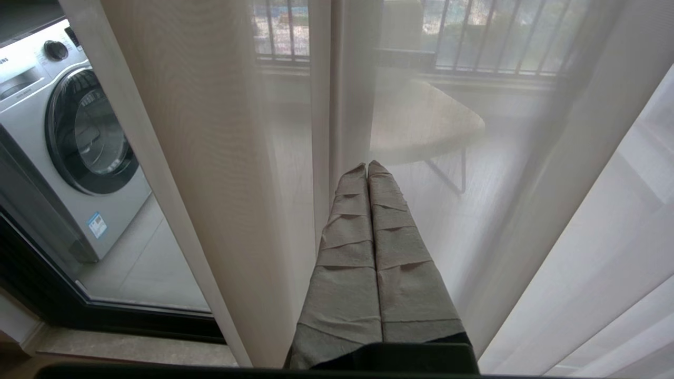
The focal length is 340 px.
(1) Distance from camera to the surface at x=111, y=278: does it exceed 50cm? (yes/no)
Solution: Yes
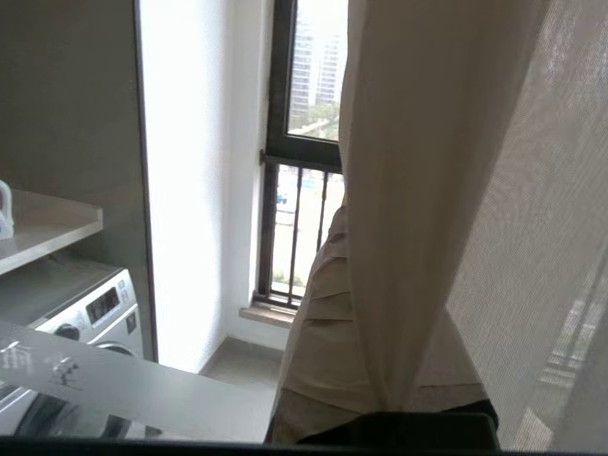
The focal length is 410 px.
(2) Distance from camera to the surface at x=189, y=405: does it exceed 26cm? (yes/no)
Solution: Yes
